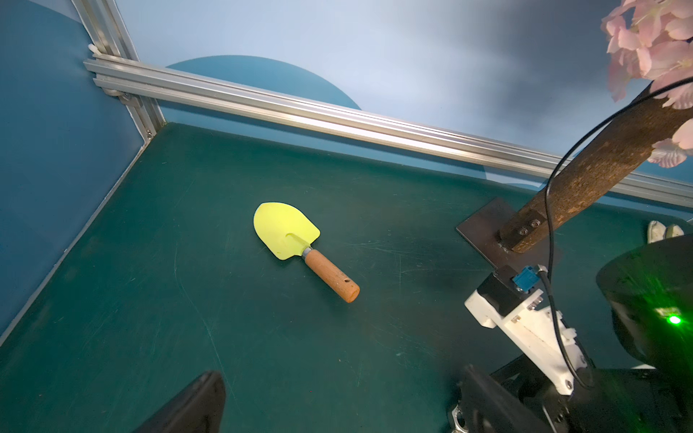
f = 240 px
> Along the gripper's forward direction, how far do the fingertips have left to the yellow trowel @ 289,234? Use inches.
Estimated 9.3 in.
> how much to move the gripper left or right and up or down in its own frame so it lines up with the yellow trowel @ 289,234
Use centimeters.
Go 7.3 cm left and 6.5 cm down.
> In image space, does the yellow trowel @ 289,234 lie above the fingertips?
Yes.
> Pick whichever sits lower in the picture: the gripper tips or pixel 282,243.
The gripper tips are lower in the picture.
